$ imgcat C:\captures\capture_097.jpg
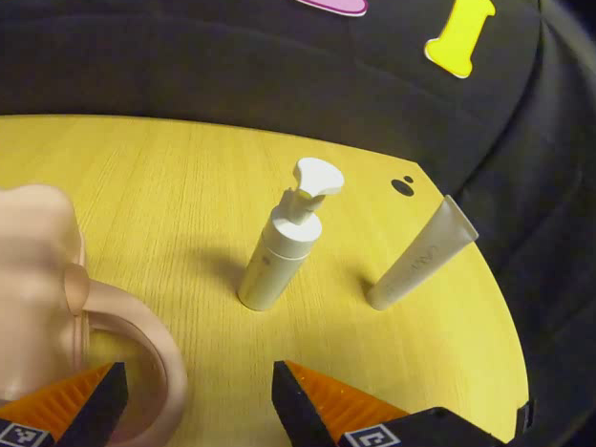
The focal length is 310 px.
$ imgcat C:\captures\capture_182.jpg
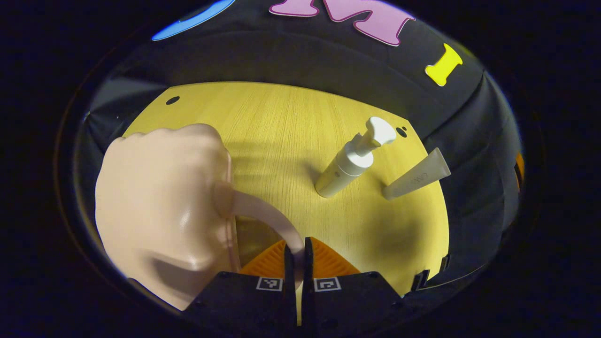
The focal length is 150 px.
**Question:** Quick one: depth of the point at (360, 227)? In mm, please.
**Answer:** around 275 millimetres

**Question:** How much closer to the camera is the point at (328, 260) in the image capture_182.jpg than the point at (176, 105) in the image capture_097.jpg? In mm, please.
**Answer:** 389 millimetres

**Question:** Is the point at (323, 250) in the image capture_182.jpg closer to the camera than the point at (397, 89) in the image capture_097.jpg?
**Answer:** yes

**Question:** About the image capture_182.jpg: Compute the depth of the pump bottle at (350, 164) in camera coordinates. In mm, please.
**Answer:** around 186 millimetres

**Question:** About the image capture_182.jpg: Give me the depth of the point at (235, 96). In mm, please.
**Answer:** around 371 millimetres

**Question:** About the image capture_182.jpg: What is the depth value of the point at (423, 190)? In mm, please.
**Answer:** around 370 millimetres

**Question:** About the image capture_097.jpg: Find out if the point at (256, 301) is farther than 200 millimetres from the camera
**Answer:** yes

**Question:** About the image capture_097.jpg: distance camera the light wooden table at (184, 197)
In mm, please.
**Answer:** around 398 millimetres

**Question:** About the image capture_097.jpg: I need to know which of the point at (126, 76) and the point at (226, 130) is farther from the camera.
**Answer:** the point at (226, 130)

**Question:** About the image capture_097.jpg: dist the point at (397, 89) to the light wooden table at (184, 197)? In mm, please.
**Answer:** around 477 millimetres

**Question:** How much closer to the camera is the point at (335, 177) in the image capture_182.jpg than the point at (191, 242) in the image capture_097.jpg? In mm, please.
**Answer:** 126 millimetres

